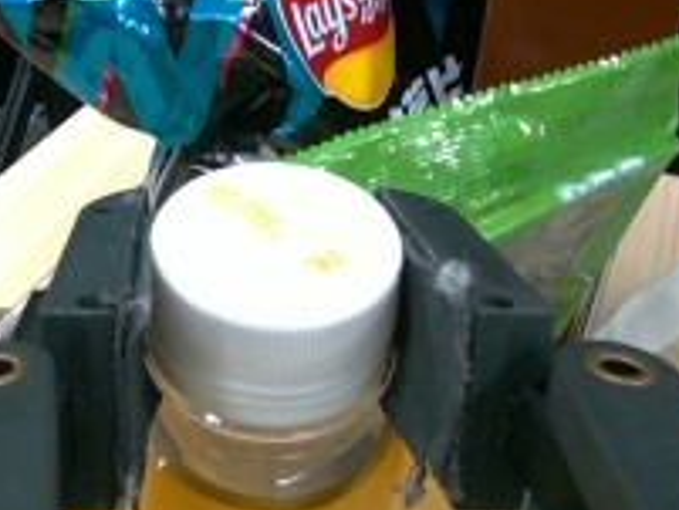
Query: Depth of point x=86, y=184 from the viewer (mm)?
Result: 397 mm
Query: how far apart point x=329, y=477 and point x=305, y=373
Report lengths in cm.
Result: 1.7 cm
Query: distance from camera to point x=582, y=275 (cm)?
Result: 22.5 cm
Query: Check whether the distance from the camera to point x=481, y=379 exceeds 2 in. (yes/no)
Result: Yes
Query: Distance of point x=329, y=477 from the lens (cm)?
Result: 8.2 cm
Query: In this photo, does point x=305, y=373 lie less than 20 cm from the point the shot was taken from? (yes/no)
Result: Yes
